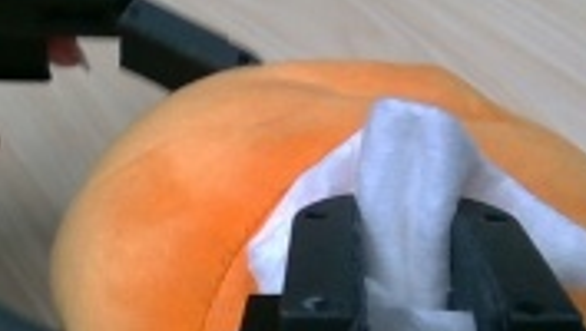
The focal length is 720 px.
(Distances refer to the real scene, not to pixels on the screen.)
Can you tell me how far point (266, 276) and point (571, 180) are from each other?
0.07 metres

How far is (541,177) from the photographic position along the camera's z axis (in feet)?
0.47

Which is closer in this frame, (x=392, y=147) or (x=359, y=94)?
(x=392, y=147)

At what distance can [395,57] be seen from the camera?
30.0 centimetres

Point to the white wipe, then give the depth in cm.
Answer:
[412, 193], 10.7 cm

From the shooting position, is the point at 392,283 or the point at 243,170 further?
the point at 243,170

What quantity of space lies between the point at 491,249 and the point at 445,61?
21.7 centimetres

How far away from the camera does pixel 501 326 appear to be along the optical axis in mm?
72

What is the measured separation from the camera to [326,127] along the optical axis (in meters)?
0.14

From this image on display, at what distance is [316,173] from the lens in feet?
0.40

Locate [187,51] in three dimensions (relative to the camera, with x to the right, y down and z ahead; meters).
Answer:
(-0.026, -0.028, 0.181)

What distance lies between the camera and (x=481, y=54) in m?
0.29

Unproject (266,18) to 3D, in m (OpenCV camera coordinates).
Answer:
(-0.012, -0.067, 0.335)

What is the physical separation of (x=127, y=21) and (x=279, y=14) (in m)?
0.16

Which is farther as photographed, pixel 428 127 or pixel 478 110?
pixel 478 110

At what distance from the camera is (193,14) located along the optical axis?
349 mm

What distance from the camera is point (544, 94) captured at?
270 millimetres

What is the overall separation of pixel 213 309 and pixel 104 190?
0.04m
